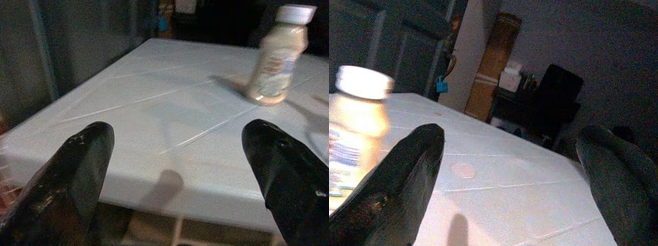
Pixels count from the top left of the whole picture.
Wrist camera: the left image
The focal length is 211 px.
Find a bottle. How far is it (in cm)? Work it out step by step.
Location: (274, 61)
Opposite edges: (260, 44), (297, 59)
Span in pixels = √((297 − 260)² + (59 − 44)²) = 40 px
Real span ≈ 5.1 cm
Depth = focal length × real span / span in pixels = 211 × 5.1 / 40 = 26.9 cm
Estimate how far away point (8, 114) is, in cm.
24.4
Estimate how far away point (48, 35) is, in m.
0.289
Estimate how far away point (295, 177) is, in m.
0.066
